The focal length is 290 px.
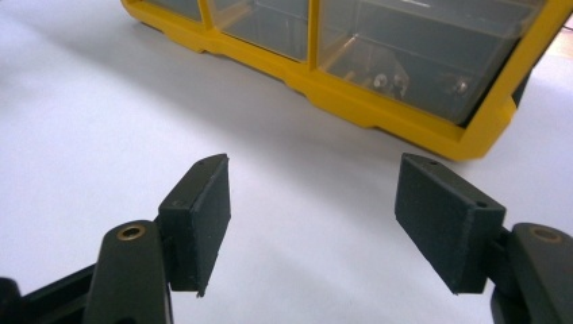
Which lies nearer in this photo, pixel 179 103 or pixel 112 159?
pixel 112 159

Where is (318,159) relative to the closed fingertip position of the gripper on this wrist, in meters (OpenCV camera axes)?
(0.014, -0.008, 0.100)

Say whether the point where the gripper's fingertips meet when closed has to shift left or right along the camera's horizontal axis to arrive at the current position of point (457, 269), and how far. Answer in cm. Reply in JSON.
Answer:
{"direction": "right", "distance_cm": 3.5}

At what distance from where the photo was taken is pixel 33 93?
0.896ft

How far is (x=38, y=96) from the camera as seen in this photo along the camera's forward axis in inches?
10.63

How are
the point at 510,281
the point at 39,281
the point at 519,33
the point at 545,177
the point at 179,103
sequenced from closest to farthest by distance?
the point at 510,281, the point at 519,33, the point at 39,281, the point at 545,177, the point at 179,103

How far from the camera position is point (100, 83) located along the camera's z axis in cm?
28.1

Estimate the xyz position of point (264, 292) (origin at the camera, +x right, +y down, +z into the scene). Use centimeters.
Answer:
(-1.2, 7.1, 15.8)

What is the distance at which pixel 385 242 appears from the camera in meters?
0.173

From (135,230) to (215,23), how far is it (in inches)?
10.10

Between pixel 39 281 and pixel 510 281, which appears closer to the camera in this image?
pixel 510 281

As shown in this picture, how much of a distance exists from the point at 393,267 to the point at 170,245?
0.134m

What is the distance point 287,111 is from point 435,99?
0.364 ft

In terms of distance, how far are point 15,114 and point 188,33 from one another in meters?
0.168

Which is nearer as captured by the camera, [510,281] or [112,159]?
[510,281]

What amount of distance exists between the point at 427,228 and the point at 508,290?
25 mm

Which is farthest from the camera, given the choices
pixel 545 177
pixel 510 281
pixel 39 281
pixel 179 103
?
pixel 179 103

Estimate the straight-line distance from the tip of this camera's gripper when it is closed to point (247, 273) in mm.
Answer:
83

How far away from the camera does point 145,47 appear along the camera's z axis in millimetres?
317

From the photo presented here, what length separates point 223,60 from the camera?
0.967ft

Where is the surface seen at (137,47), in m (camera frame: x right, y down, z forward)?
(-0.162, -0.124, 0.318)

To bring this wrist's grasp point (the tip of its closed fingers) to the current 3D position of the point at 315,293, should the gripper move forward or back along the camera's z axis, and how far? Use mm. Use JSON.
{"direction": "forward", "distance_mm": 44}

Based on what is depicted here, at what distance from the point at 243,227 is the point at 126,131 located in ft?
0.444

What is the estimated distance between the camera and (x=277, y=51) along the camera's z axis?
25.1 centimetres

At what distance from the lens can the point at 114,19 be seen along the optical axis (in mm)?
360

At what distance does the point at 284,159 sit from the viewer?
0.214 metres

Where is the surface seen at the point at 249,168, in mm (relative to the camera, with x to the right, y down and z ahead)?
(-26, 5, 211)
